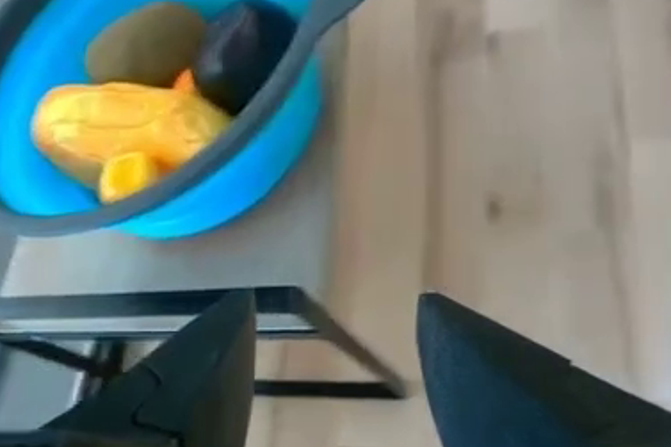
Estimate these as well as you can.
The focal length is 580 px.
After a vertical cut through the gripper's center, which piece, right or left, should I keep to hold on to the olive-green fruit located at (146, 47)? left
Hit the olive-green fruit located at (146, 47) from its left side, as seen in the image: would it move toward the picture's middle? yes
